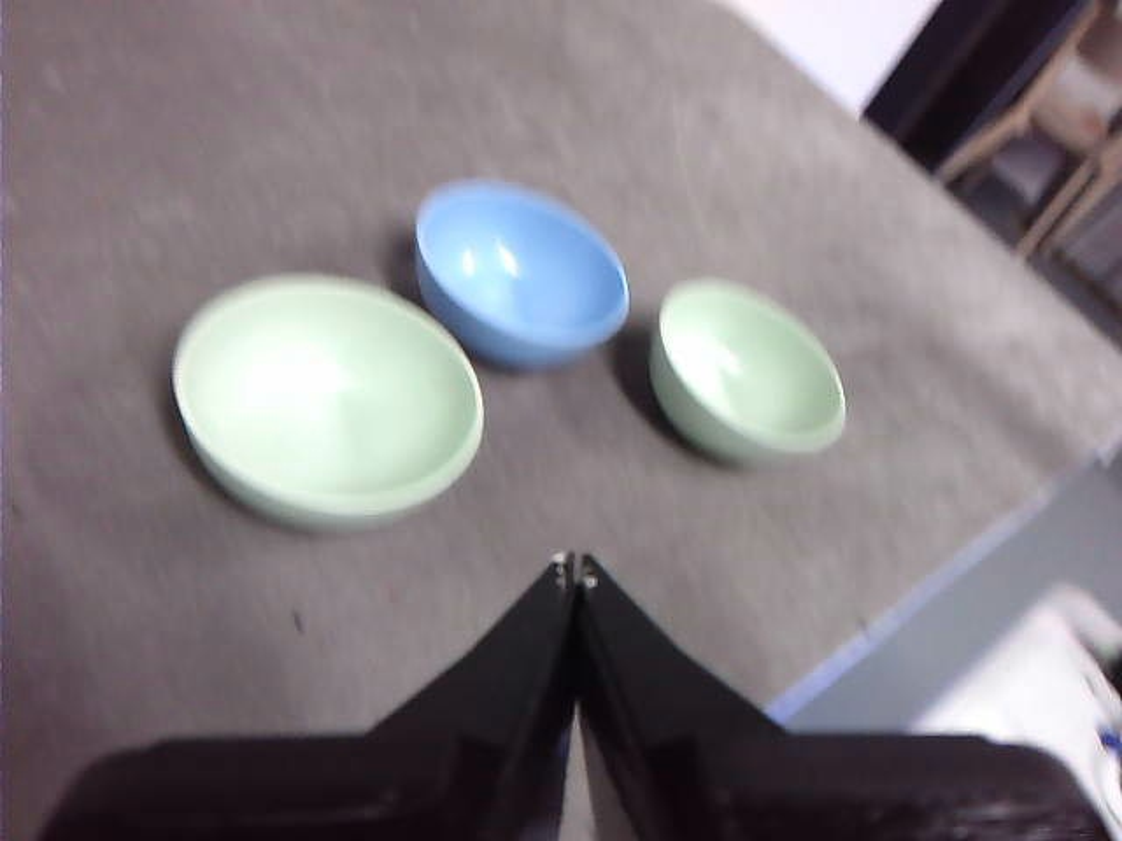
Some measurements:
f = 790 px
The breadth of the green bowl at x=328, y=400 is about 14 cm.
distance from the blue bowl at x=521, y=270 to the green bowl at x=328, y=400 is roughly 18 cm
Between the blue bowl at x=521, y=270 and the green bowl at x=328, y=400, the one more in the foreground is the green bowl.
